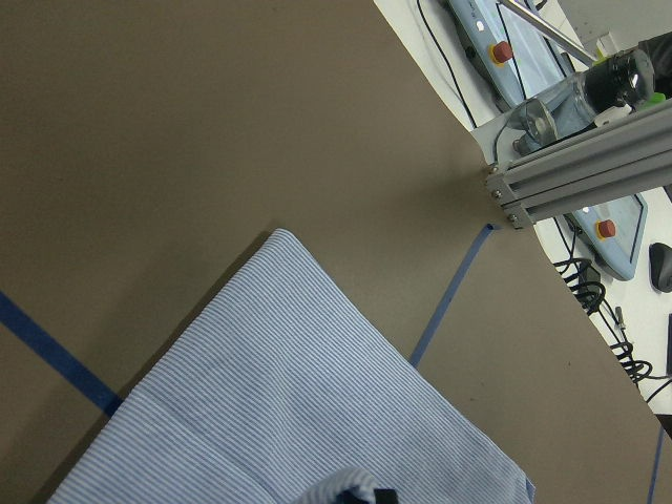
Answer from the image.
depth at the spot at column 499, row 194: 19.6 inches
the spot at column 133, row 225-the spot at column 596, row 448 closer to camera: The spot at column 133, row 225
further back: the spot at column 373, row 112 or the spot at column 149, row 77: The spot at column 373, row 112
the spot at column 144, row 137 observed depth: 11.8 inches
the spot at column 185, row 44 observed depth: 13.1 inches
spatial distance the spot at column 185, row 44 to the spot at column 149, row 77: 1.6 inches
